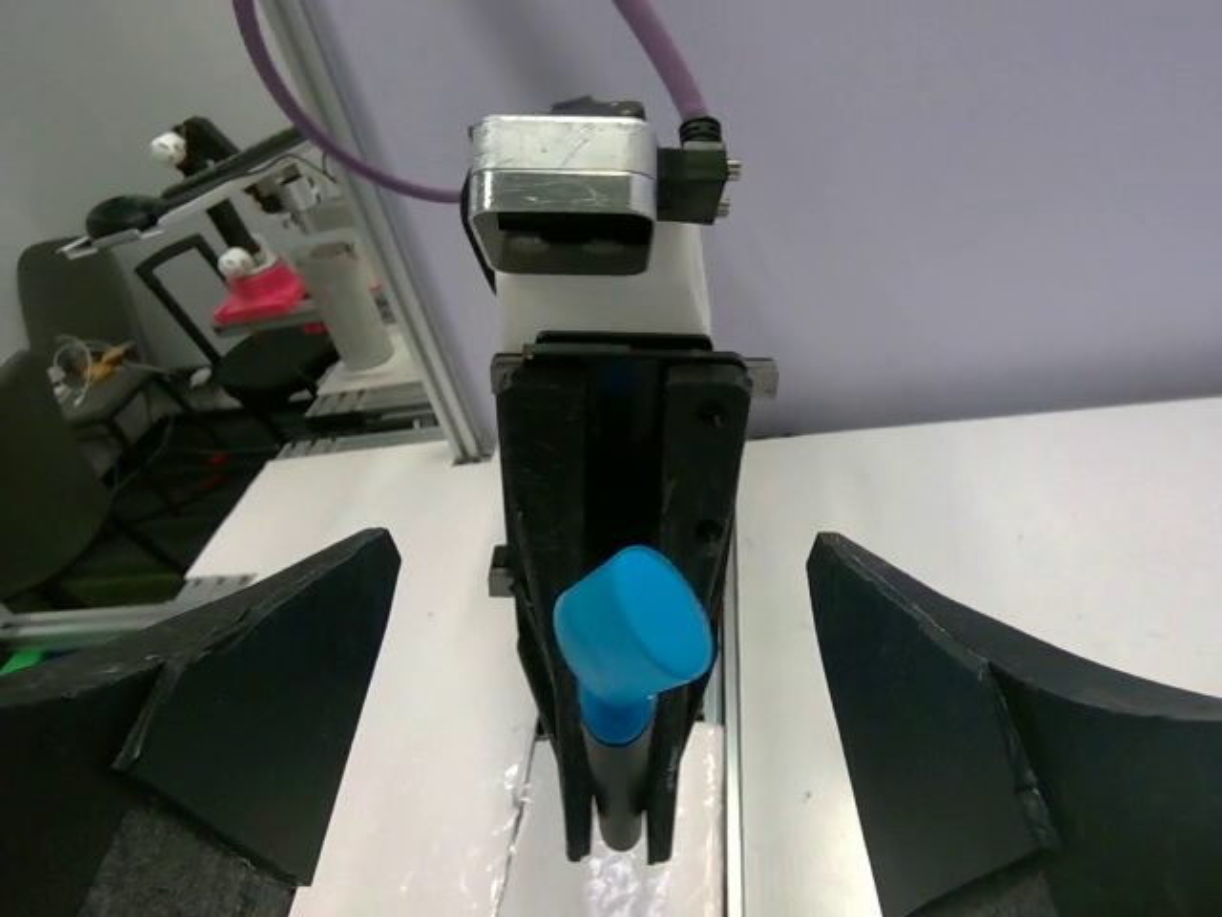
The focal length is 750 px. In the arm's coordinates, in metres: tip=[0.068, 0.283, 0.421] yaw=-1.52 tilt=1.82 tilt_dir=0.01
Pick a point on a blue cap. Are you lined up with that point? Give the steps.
Blue cap: pixel (634, 635)
Going straight down, the gripper lands at: (649, 730)
Error right in the image: about 0.008 m
Error up in the image: about -0.024 m (measured parallel to the ground, though from here the point appears above the landing spot)
Image right, in the arm's axes = (cos(yaw), sin(yaw)) = (cos(-1.52), sin(-1.52)) = (0.051, -0.999)
Image up, in the arm's axes = (-sin(yaw), cos(yaw)) = (0.999, 0.051)
Move = error right * image right + error up * image up = 0.008 * (0.051, -0.999) + (-0.024) * (0.999, 0.051) = (-0.024, -0.009) m
Goal = tip + move = (0.068, 0.283) + (-0.024, -0.009) = (0.044, 0.274) m
Distance to move = sqrt((-0.024)^2 + (-0.009)^2) = 0.026 m
Lined up (within 0.02 m)? 0.026 >= 0.02, so no
